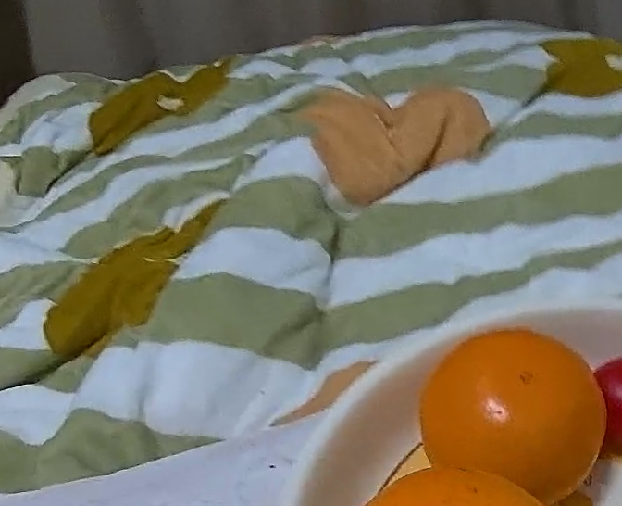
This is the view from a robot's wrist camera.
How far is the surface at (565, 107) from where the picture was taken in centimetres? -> Roughly 81.7 cm.
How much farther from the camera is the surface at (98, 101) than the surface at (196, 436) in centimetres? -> I'd say 58.7 cm.
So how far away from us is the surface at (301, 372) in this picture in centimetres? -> Maybe 54.8 cm.
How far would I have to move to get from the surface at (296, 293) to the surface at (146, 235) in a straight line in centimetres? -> Around 24.2 cm, point to point.
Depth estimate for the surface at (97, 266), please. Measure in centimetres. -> Approximately 69.9 cm.
